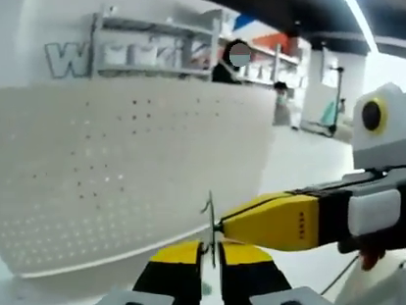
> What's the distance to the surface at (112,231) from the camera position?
36.6 cm
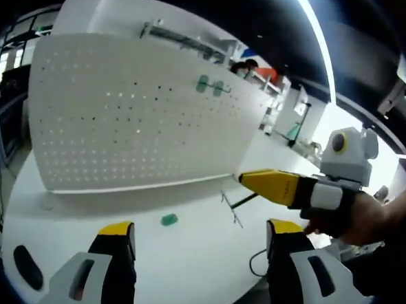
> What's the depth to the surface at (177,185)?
46.2 cm
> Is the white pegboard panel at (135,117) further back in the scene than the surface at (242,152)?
no
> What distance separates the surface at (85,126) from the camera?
22.0 cm
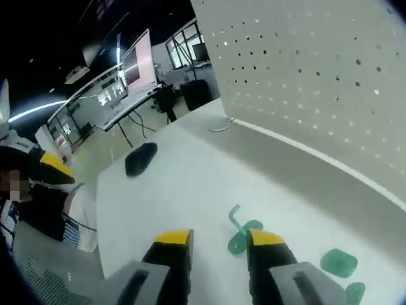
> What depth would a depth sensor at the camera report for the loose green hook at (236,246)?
13.1 cm
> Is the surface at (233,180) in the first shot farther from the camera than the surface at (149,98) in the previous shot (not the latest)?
yes
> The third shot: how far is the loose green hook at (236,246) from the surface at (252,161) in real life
13.3 cm
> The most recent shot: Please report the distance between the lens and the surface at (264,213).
15.2 cm
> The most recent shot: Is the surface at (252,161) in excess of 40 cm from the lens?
no
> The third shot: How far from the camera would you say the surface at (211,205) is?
18.5 cm
